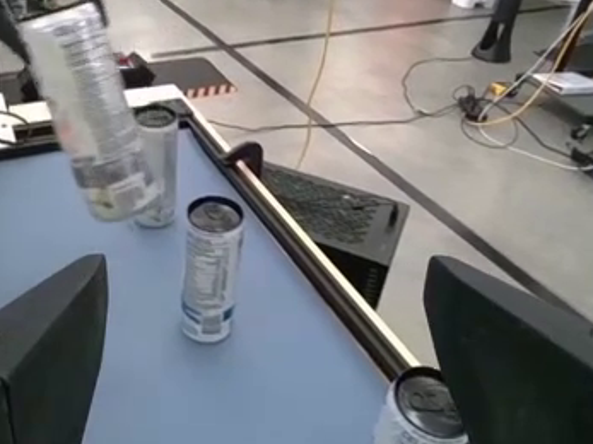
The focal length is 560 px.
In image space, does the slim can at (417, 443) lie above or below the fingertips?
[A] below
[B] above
[A]
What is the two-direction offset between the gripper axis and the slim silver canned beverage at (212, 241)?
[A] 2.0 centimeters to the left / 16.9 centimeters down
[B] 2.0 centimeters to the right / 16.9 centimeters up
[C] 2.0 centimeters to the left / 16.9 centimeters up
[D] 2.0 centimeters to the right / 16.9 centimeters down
[A]
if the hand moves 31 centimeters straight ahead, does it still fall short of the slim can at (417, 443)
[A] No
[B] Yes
[A]
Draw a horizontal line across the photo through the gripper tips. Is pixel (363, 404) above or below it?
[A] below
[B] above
[A]
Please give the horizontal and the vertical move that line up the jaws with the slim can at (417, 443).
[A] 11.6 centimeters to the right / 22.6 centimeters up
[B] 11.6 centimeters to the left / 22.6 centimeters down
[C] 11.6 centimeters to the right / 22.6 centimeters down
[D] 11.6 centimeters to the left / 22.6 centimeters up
[C]
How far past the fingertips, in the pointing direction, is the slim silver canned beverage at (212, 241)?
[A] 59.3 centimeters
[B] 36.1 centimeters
[B]
